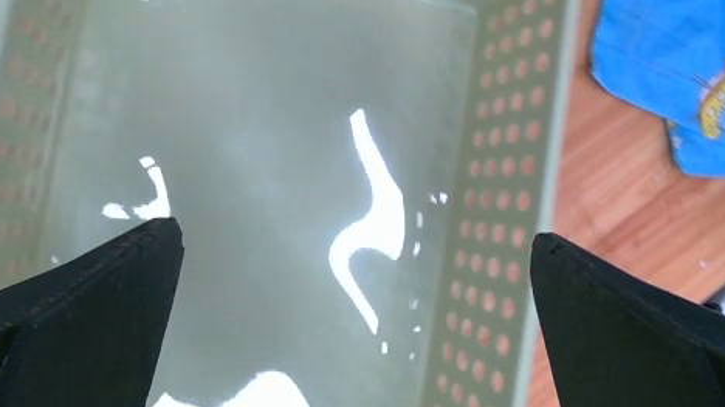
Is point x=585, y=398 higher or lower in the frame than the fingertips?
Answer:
Lower
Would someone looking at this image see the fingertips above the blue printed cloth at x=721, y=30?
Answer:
No
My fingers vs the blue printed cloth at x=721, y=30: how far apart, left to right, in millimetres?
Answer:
Right: 207 mm
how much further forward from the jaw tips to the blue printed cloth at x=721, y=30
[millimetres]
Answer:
206 mm
